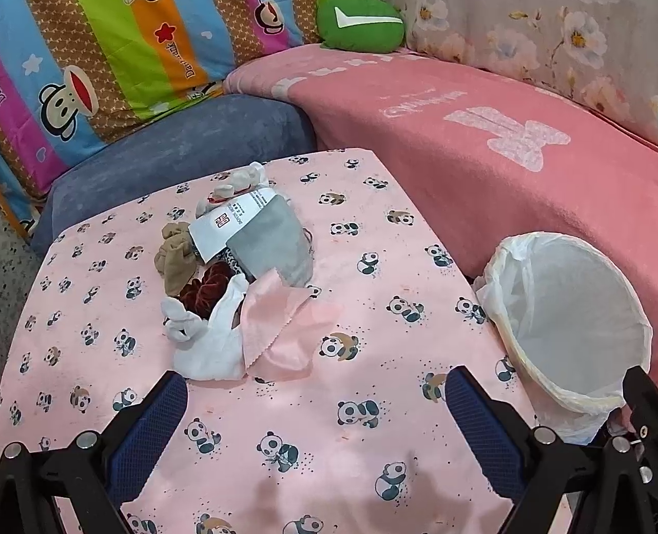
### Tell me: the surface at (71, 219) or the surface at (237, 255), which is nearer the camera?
surface at (237, 255)

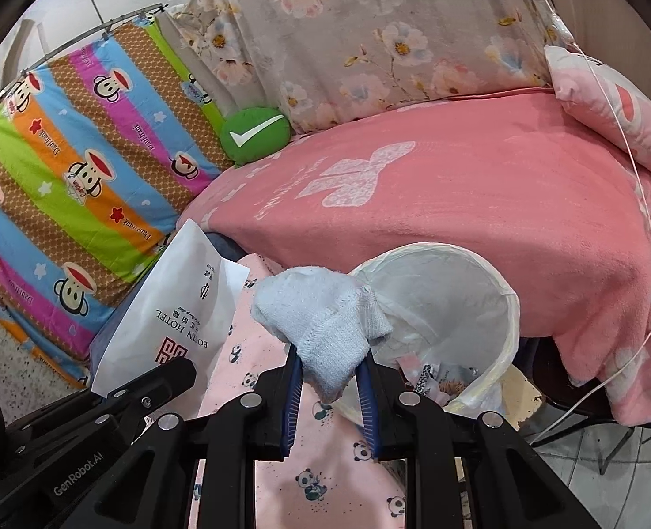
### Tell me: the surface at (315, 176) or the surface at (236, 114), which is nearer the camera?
surface at (315, 176)

